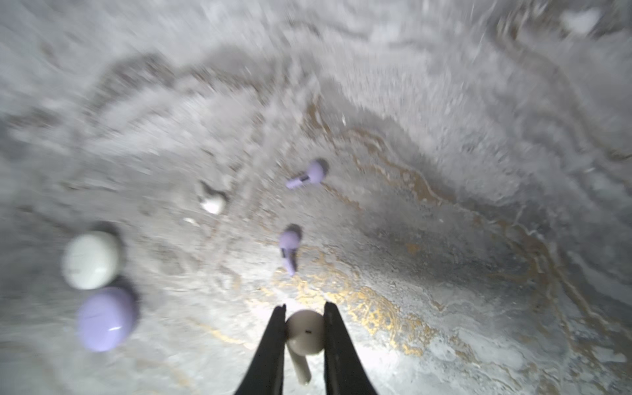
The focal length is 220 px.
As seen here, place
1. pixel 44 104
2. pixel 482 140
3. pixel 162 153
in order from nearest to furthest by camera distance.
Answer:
pixel 482 140 < pixel 162 153 < pixel 44 104

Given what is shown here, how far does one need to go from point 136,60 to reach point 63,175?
14.3 cm

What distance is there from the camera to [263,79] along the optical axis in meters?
0.202

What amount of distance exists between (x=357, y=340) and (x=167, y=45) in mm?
313

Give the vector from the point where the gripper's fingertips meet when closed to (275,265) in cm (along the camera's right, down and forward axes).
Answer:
(-2.3, 0.7, 8.8)

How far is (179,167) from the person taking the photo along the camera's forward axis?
0.694 feet

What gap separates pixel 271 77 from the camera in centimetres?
20.0

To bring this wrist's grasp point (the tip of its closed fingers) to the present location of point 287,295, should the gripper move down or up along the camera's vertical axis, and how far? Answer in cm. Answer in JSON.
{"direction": "down", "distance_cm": 2.8}

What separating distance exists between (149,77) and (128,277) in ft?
0.624

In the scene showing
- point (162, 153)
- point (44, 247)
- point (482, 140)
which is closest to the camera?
point (482, 140)

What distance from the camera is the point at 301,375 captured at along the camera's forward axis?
6.0 centimetres

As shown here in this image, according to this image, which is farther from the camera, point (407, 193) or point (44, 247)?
point (44, 247)

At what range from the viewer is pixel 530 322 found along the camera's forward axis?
0.142 meters

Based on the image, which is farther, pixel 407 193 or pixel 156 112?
pixel 156 112

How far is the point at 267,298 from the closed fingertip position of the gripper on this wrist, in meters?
0.096

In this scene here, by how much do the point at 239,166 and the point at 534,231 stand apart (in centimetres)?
22.2

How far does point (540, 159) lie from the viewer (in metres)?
0.150

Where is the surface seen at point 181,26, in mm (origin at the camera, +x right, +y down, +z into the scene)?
(-127, -161, 228)

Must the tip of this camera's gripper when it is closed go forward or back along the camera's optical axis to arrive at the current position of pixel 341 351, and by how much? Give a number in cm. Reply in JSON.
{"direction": "back", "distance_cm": 3.1}

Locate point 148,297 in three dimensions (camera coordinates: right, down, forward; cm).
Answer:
(-14.4, 9.2, 20.5)

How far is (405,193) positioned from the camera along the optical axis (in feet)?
0.545

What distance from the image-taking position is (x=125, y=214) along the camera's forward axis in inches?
8.65

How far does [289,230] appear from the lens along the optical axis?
0.599 feet

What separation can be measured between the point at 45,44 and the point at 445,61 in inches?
17.58

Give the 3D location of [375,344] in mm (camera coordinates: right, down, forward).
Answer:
(52, 104, 160)

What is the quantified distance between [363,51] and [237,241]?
184 mm

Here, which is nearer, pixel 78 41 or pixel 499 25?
pixel 499 25
